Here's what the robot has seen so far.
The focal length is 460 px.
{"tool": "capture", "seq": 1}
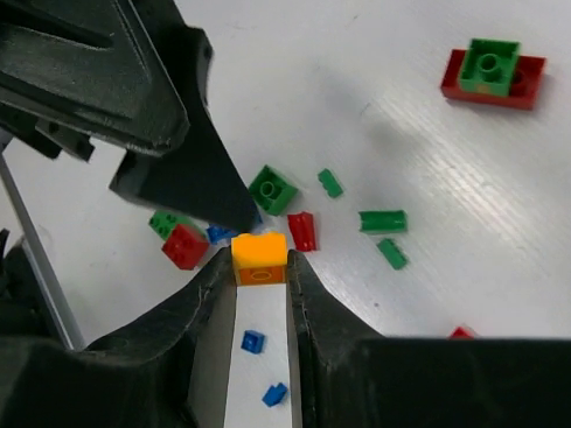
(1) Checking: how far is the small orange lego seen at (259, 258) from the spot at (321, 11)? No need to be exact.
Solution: 354 millimeters.
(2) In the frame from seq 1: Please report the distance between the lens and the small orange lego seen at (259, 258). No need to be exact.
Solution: 135 millimeters.
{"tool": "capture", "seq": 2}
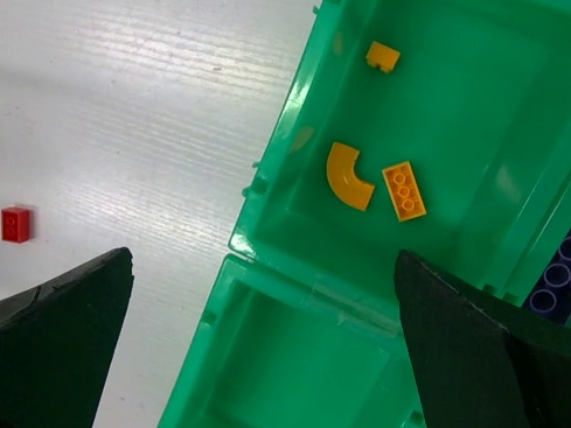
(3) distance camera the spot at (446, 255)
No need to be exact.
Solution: 271 millimeters.
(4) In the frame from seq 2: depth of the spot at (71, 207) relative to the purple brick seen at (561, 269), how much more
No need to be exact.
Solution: 83 millimeters.
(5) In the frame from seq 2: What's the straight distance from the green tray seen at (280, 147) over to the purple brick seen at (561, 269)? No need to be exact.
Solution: 164 millimeters.
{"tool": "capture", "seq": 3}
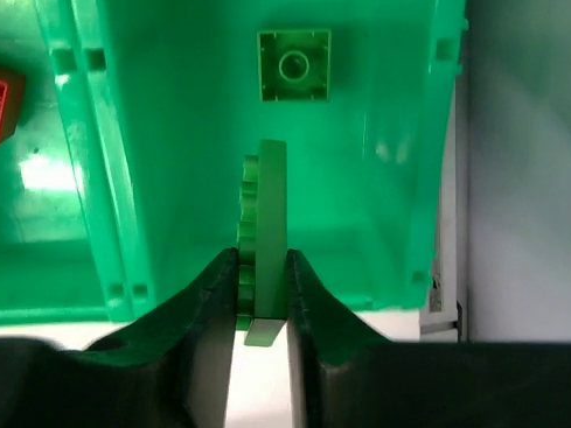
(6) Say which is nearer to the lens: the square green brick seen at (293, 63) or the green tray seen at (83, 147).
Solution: The green tray.
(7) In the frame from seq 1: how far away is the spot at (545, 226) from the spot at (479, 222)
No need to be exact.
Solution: 42 millimeters.
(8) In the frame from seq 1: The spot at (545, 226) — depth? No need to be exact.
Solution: 312 millimeters.
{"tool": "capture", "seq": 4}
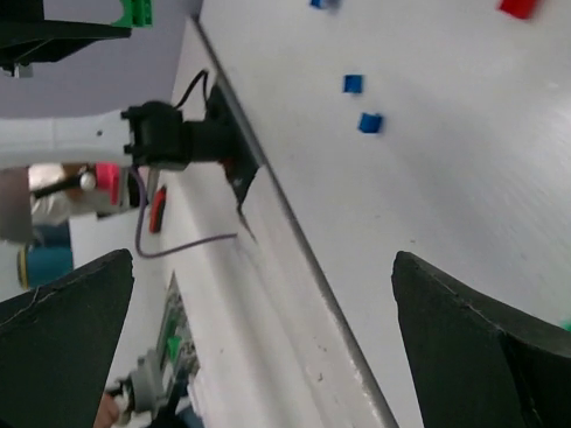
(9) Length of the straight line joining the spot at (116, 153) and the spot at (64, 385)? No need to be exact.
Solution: 516 millimeters.
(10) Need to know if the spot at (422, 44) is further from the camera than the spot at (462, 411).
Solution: Yes.
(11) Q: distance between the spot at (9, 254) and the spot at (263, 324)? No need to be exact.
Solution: 2860 millimeters.
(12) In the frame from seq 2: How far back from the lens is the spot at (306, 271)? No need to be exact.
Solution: 217 millimeters.
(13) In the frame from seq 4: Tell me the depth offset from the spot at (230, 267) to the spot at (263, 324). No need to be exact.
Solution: -100 millimeters.
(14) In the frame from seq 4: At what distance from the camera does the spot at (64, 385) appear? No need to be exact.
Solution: 102 millimeters.
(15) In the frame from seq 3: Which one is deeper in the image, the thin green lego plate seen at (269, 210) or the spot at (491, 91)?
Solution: The spot at (491, 91).
